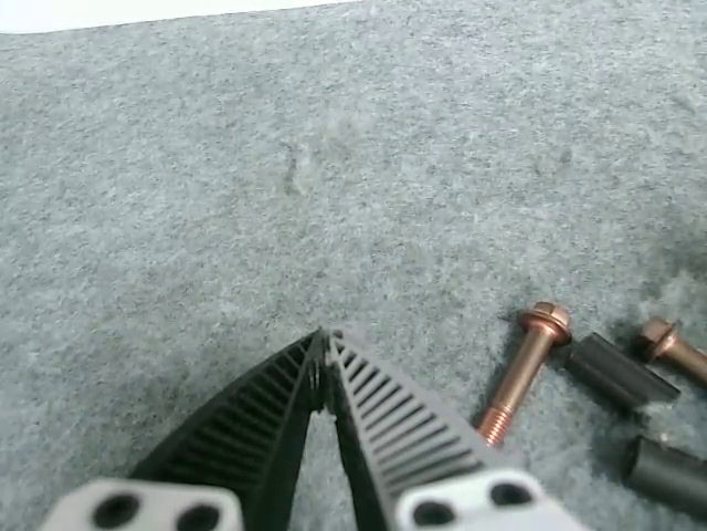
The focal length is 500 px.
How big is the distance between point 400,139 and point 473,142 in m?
0.041

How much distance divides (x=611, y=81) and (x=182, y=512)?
0.317 meters

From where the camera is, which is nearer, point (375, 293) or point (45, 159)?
point (375, 293)

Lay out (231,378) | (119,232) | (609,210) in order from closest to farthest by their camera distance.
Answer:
(231,378), (609,210), (119,232)

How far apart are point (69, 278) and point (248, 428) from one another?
202 millimetres

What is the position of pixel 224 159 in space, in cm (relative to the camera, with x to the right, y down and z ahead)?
(-7.6, -6.4, 29.5)

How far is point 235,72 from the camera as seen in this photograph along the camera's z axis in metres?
0.354

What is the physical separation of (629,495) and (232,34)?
1.269ft

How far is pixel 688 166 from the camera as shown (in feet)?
0.796

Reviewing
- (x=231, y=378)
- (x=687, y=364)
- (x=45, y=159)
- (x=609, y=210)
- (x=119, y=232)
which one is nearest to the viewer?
(x=687, y=364)

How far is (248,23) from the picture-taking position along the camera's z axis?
39.6 cm

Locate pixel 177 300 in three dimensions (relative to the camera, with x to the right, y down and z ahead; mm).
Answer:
(-83, 15, 235)

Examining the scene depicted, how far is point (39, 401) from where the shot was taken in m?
0.211

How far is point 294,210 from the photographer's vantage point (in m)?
0.261

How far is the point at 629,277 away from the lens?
0.208m

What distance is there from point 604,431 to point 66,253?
26.3 centimetres

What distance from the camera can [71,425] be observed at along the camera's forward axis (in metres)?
0.202

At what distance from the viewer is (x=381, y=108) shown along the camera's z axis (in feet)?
1.004

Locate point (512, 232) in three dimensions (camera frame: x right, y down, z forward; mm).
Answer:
(74, -16, 232)

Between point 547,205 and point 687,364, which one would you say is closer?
point 687,364

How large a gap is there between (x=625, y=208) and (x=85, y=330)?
25.6cm

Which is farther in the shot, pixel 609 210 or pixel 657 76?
pixel 657 76

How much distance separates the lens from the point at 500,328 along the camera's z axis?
0.202 m
